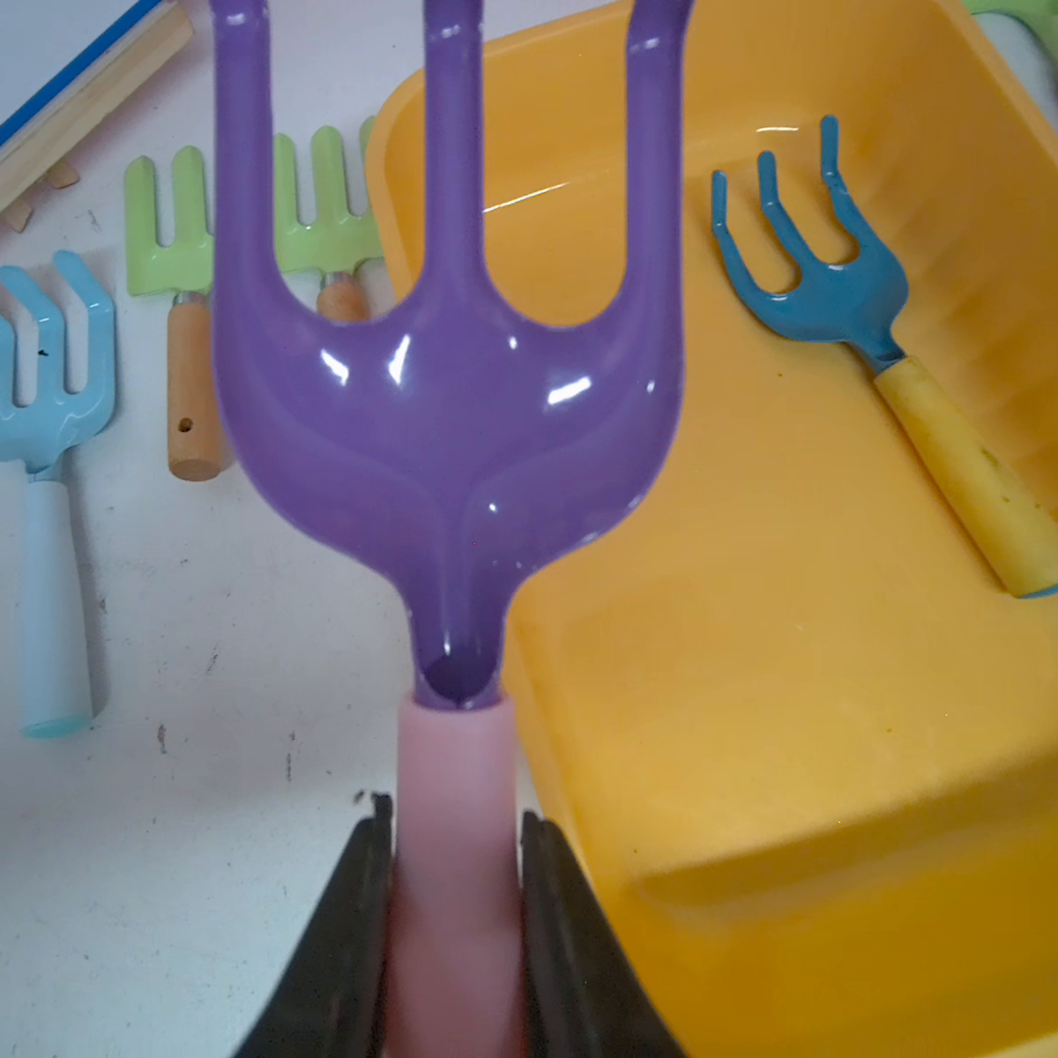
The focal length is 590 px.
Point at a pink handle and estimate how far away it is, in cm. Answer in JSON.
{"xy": [457, 935], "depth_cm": 8.0}
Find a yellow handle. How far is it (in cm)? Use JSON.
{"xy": [1015, 531], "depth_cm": 22.9}
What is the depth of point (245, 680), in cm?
25.2
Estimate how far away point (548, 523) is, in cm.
8.9
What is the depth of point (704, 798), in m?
0.23
